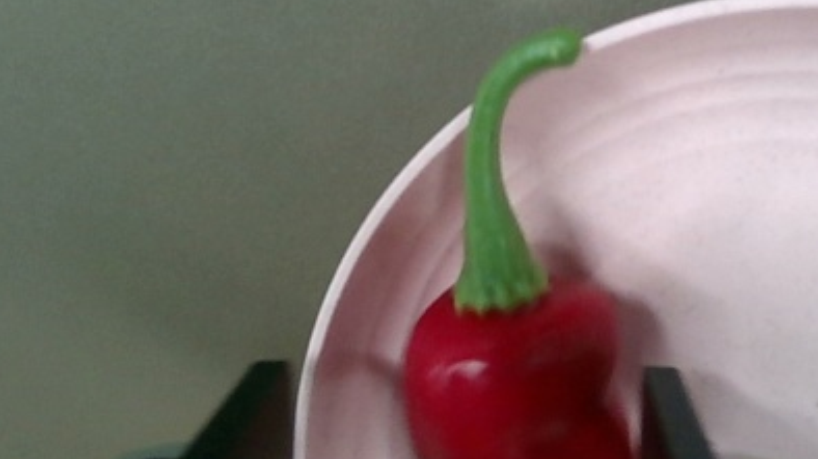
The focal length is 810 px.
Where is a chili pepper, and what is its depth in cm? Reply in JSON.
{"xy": [522, 416], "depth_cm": 14.1}
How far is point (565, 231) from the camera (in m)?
0.17
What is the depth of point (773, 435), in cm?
16.5
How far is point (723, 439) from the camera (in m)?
0.17
